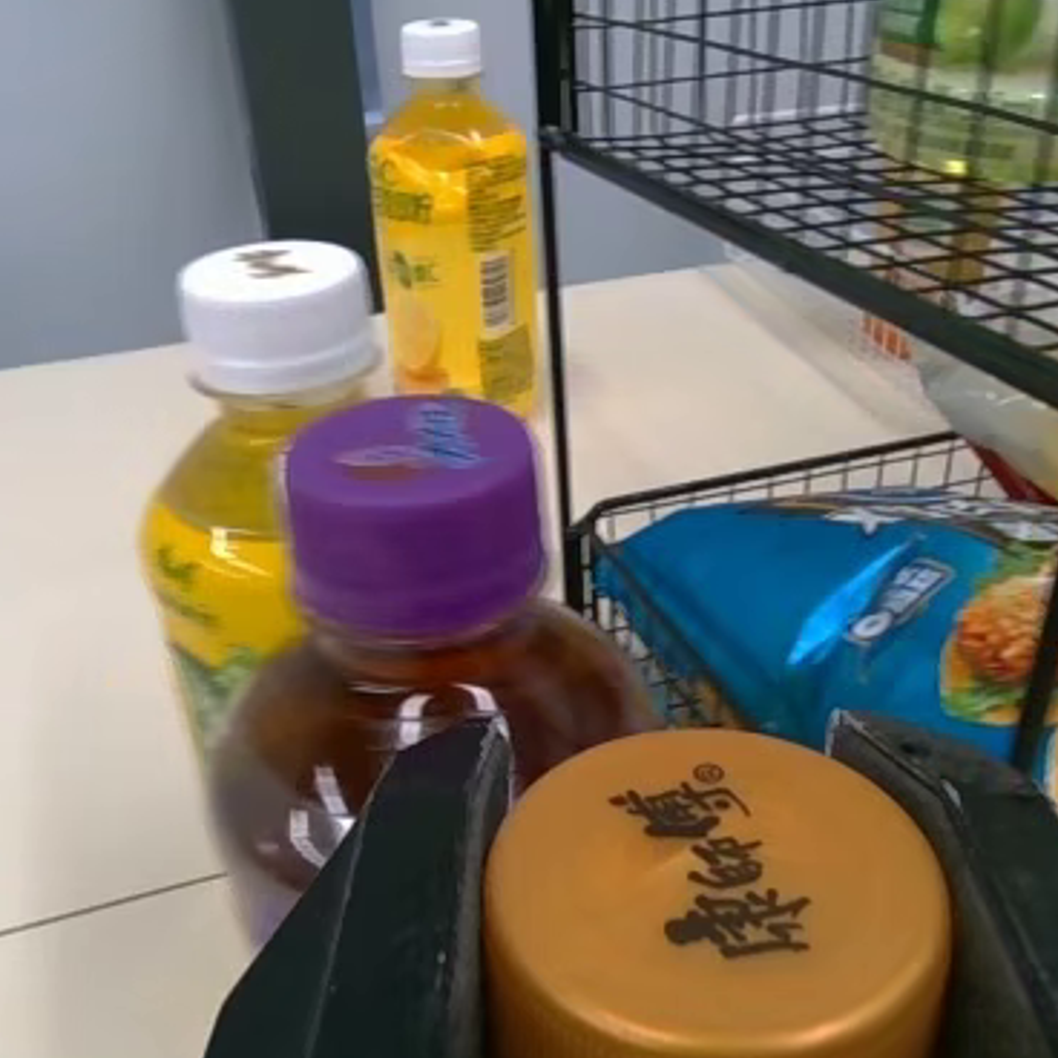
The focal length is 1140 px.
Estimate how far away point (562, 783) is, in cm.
8.1
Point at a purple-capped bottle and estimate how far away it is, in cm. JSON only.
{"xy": [409, 490], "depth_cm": 11.9}
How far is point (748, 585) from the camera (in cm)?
25.2
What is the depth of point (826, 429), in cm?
48.5
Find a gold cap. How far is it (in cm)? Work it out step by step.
Position in the image: (717, 912)
Edges: (490, 997), (938, 997)
Apparent size = 938 − 490 = 448 px
Real size ≈ 2.6 cm
Distance from the camera = focal length × real size ÷ apparent size = 1140 × 2.6 ÷ 448 = 6.6 cm
